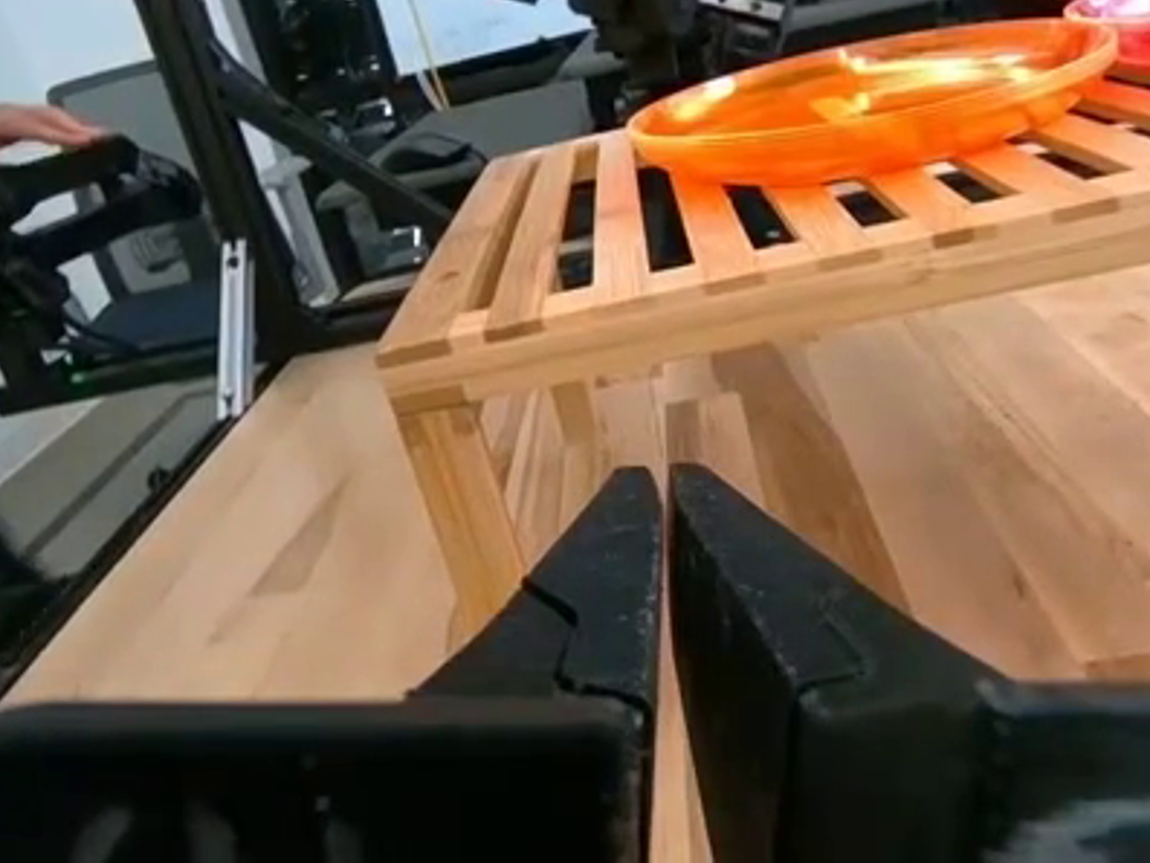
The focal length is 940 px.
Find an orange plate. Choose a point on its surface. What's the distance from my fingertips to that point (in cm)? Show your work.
Where the fingertips would meet: at (664, 501), depth ~ 10.9 cm
Orange plate: at (838, 123), depth ~ 26.2 cm
Ahead = object depth - fingertip depth = 26.2 - 10.9 = 15.3 cm
Right of the fingertips ~ 6.4 cm
Down from the fingertips ~ -7.9 cm
Total distance = sqrt(ahead**2 + right**2 + down**2) = sqrt(15.3**2 + 6.4**2 + (-7.9)**2) = 18.4 cm
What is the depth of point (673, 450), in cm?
51.0
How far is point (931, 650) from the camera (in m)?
0.064
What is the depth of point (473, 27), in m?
3.260
